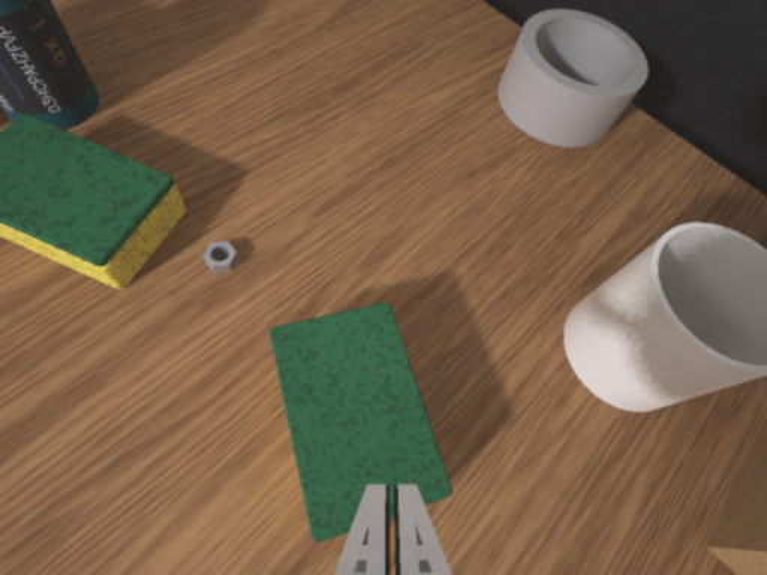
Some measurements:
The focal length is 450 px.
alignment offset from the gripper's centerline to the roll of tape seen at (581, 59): right by 16.0 cm / up by 15.2 cm
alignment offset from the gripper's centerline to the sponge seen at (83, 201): left by 16.2 cm / up by 5.3 cm
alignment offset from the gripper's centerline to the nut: left by 10.2 cm / up by 2.2 cm
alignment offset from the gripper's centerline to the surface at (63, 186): left by 17.4 cm / up by 6.0 cm
